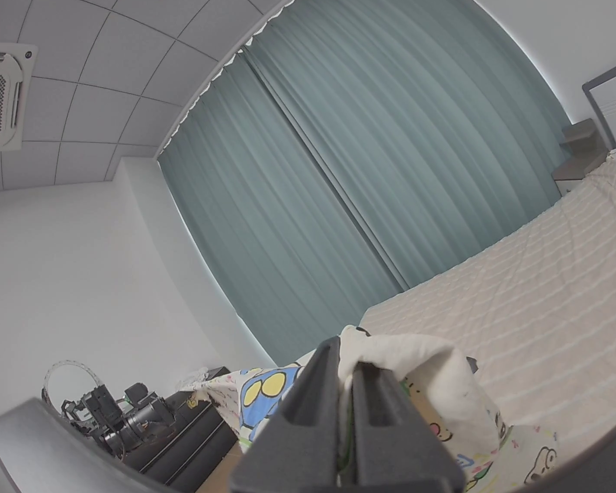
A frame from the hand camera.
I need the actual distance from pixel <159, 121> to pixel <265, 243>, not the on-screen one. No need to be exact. 1.7 meters
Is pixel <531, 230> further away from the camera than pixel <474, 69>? no
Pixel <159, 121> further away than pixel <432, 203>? yes
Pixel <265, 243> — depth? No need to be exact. 2.0 meters
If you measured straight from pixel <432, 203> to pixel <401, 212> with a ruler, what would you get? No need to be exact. 0.2 meters
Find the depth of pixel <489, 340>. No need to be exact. 0.5 meters
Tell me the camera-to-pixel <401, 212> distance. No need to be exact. 1.4 meters
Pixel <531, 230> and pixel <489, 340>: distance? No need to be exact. 0.7 meters
